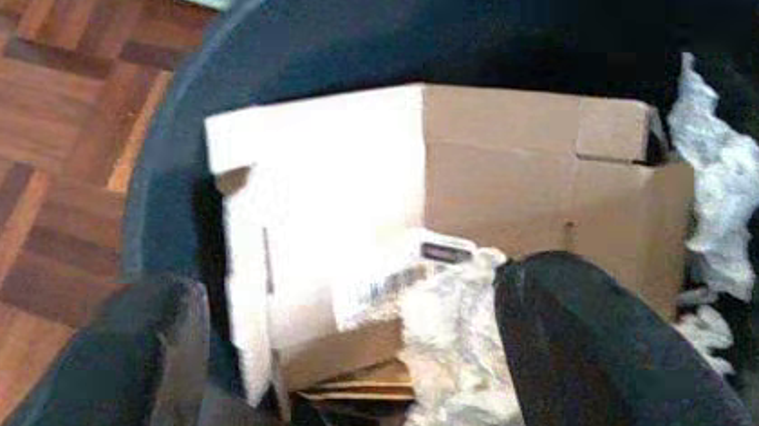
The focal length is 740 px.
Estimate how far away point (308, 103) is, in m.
0.359
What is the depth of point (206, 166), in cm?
34.1
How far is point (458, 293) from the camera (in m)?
0.378
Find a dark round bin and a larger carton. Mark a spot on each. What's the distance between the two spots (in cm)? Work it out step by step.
Dark round bin: at (524, 2), depth ≈ 36.2 cm
Larger carton: at (514, 172), depth ≈ 37.2 cm
Difference across the image ≈ 8.3 cm
Depth difference = 37.2 - 36.2 = 1.0 cm
Straight-line distance = √(difference across the image² + depth difference²) = √(8.3² + 1.0²) = 8.4 cm
